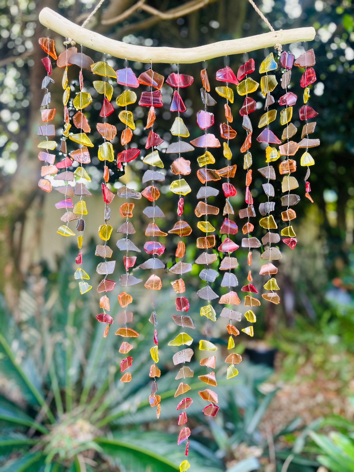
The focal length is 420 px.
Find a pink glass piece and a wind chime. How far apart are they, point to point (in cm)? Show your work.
Pink glass piece: at (206, 141), depth ~ 62.8 cm
Wind chime: at (180, 183), depth ~ 63.1 cm
Gap in the image plane ~ 7.5 cm
Depth gap = 63.1 - 62.8 = 0.3 cm
Straight-line distance = sqrt(gap in the image plane**2 + depth gap**2) = sqrt(7.5**2 + 0.3**2) = 7.5 cm
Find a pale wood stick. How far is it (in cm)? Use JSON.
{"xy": [164, 51], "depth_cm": 64.0}
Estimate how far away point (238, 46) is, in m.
0.645
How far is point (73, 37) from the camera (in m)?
0.631
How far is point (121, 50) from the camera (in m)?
0.634
